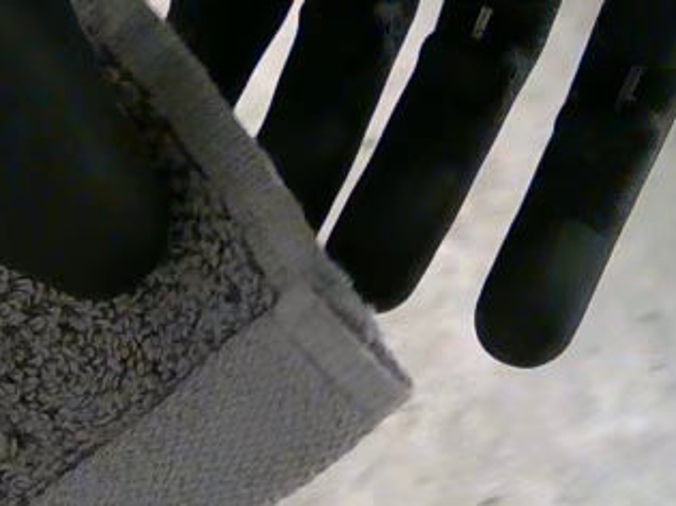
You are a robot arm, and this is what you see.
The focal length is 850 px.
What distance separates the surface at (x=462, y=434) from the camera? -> 25.1 inches
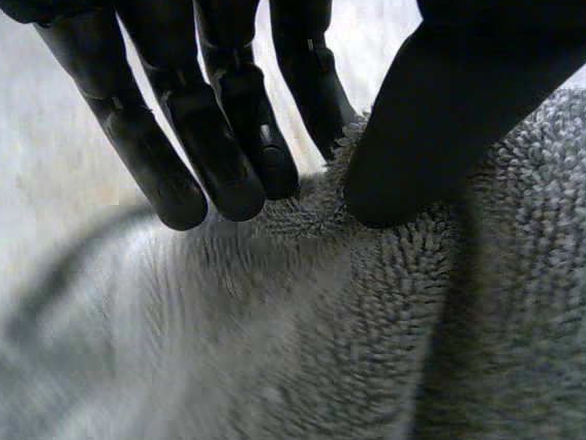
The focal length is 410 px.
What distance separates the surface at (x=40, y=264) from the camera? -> 20.7 inches
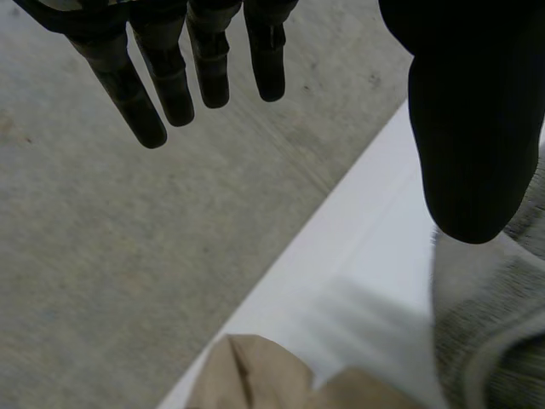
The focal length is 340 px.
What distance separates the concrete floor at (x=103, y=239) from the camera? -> 18.6 inches
